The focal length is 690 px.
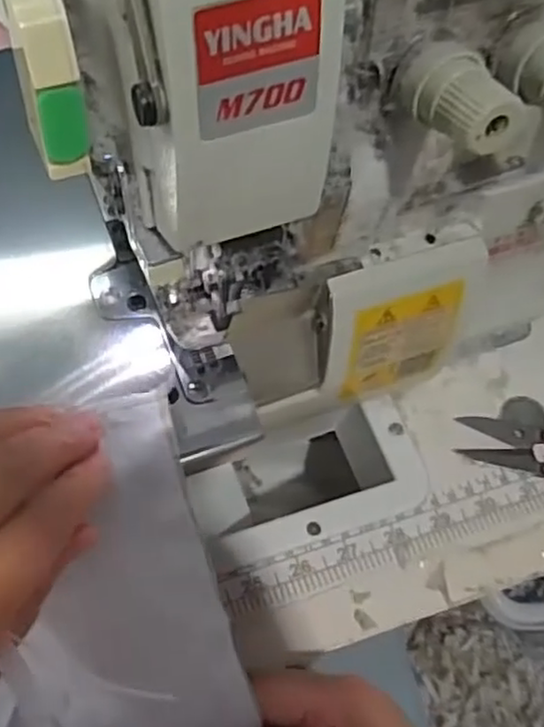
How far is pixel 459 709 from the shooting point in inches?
37.62

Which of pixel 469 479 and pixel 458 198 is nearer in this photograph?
pixel 458 198

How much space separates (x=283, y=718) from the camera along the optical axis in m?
0.279

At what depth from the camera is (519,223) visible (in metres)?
0.326

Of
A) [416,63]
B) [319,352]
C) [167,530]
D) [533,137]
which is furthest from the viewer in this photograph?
[319,352]

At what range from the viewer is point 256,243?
0.832 feet

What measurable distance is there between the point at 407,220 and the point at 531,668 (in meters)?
0.951

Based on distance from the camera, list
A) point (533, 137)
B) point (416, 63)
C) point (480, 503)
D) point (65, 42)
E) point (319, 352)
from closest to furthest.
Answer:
1. point (65, 42)
2. point (416, 63)
3. point (533, 137)
4. point (319, 352)
5. point (480, 503)

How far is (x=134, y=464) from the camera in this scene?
242mm

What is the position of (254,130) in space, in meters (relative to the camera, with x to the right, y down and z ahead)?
(-0.006, -0.061, 0.188)

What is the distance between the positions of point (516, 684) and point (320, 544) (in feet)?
2.663

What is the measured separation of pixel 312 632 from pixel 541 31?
25.8cm

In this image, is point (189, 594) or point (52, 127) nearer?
point (52, 127)

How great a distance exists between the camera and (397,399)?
0.390m

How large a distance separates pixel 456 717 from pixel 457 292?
0.829 metres

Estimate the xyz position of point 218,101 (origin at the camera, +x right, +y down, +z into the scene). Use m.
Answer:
(-0.015, -0.065, 0.177)

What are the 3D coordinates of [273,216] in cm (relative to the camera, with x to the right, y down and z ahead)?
(-0.1, -4.5, 21.9)

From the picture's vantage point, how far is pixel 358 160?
237 millimetres

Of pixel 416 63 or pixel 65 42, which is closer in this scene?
pixel 65 42

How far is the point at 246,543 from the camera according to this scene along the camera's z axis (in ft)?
1.129

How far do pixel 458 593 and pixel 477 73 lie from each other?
244 mm

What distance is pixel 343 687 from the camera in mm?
281

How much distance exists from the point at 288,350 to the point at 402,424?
0.105 m
